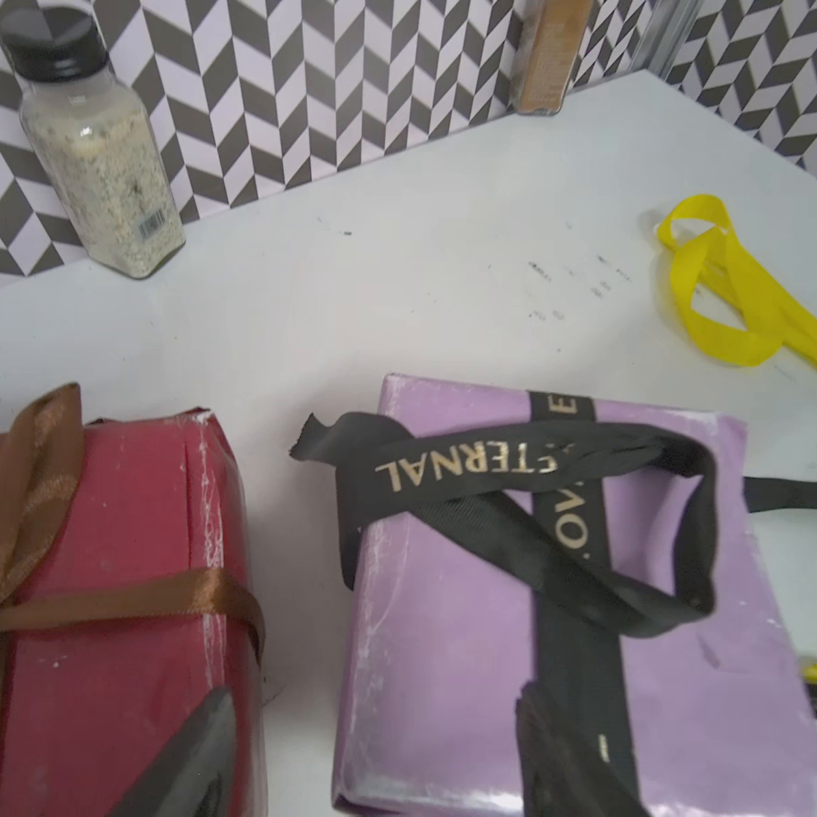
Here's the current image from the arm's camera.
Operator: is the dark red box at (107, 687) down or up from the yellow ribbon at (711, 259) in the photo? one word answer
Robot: Down
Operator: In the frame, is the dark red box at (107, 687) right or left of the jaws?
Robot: Left
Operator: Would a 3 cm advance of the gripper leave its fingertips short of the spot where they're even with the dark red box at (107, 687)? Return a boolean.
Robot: False
